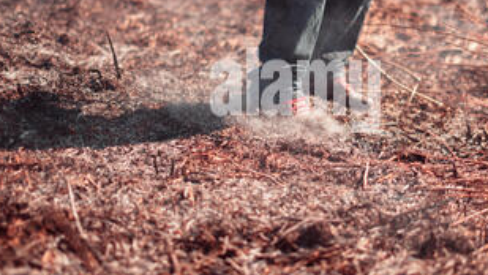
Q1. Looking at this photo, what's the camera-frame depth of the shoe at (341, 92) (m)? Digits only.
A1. 1.49

